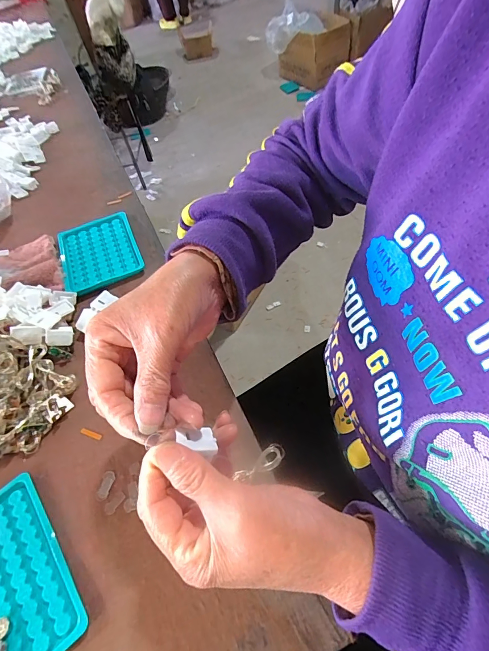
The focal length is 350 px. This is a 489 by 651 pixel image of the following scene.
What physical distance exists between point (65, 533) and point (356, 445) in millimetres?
248

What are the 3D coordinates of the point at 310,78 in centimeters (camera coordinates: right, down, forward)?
(43.8, -165.3, 234.9)

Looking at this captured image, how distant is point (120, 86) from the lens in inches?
57.90

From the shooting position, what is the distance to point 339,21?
207.4cm

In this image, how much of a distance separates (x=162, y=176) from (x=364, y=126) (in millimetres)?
1807

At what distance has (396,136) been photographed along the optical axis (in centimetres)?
21.9

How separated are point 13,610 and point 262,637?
0.173 m

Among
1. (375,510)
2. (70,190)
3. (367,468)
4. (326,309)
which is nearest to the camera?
(375,510)

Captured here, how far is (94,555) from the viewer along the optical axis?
0.852 ft

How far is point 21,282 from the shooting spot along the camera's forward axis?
1.349 ft

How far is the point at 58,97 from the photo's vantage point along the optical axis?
0.812 m

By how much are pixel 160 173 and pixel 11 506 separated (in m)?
1.872

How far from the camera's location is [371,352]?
26.2 cm

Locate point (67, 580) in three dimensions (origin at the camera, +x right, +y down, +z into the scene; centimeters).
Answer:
(-12.6, 18.2, 25.0)

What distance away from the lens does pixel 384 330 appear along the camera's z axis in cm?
25.1

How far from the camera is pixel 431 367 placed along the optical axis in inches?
8.37

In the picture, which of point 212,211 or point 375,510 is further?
point 212,211

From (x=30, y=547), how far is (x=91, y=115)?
792 millimetres

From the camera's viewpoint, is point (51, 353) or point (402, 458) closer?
point (402, 458)

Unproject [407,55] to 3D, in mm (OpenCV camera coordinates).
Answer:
(96, -159, 207)

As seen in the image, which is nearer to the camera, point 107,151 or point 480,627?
point 480,627

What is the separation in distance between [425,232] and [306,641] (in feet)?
0.858

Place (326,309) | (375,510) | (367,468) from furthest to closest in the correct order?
(326,309) → (367,468) → (375,510)
